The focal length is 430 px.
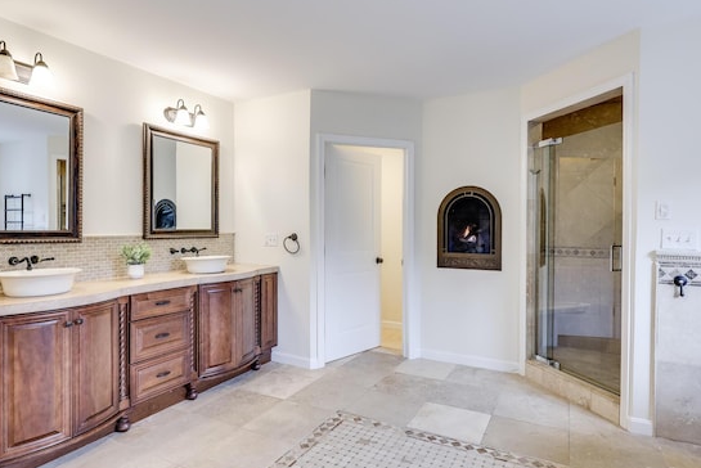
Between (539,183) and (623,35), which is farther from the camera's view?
(539,183)

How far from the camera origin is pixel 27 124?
8.62 ft

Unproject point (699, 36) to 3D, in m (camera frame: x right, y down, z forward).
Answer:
(2.01, -1.14, 2.43)

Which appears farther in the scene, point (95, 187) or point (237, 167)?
point (237, 167)

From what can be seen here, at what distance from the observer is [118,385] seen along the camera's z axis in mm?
2592

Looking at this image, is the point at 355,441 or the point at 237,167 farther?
the point at 237,167

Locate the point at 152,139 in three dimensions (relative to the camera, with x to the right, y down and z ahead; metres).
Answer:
(-1.56, -0.74, 3.37)

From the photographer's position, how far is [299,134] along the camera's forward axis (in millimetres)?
3765

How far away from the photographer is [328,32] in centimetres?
263

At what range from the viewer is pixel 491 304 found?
3.76 metres

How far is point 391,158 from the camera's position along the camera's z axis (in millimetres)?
5200

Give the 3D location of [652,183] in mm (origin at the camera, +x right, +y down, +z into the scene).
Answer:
(1800, -303, 2531)

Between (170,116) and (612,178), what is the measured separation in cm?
353

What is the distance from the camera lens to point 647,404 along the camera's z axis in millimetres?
2579

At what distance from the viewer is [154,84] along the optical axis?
3.39m

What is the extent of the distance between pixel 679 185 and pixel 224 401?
3.25 m

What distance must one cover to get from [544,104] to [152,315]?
3.25 meters

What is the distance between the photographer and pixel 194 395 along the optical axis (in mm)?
3140

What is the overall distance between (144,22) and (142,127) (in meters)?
0.98

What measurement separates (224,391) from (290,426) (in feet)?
2.69

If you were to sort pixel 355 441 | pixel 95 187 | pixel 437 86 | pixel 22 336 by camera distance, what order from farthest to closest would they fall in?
pixel 437 86 > pixel 95 187 > pixel 355 441 > pixel 22 336

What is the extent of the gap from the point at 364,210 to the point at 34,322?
9.28ft

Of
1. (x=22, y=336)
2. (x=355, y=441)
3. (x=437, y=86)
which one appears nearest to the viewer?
(x=22, y=336)
